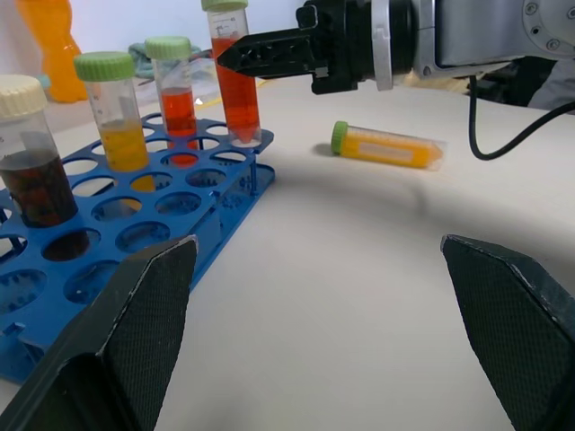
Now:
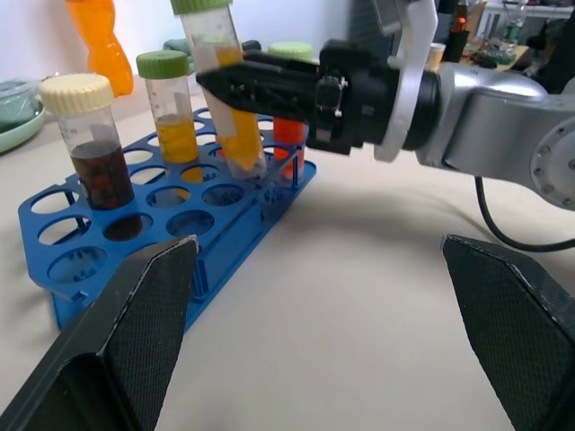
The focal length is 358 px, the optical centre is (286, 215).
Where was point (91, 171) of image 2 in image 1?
[24, 184]
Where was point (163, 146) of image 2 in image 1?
[109, 155]
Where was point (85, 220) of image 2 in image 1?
[21, 240]
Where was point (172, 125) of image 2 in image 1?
[117, 131]
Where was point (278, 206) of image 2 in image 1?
[238, 213]
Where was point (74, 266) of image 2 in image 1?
[9, 292]
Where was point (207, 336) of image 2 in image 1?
hidden
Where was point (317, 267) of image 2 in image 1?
[280, 277]
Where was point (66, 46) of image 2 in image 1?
[17, 48]
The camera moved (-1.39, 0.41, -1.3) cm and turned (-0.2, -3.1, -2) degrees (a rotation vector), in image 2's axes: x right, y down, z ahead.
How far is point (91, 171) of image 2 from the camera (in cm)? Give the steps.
Same point in image 1: (24, 184)
Lens distortion: small
Corrected for the turn = (24, 184) rotated by (0.2, 3.1, 2) degrees = (54, 175)
Parallax in x = 54 - 91 = -37 px
Pixels from centre = 54 - 286 = -232 px
Depth = (focal length · move right - pixels from centre · move ahead) / parallax = (358 · (-1.39) - (-232) · (-1.3)) / (-37) = (-497.62 - 301.6) / (-37) = -799.22 / (-37) = 21.6 cm
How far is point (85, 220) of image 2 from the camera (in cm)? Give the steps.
Same point in image 1: (21, 240)
Lens distortion: small
Corrected for the turn = (21, 240) rotated by (0.2, 3.1, 2) degrees = (49, 229)
Parallax in x = 49 - 85 = -36 px
Pixels from centre = 49 - 286 = -237 px
Depth = (focal length · move right - pixels from centre · move ahead) / parallax = (358 · (-1.39) - (-237) · (-1.3)) / (-36) = (-497.62 - 308.1) / (-36) = -805.72 / (-36) = 22.4 cm
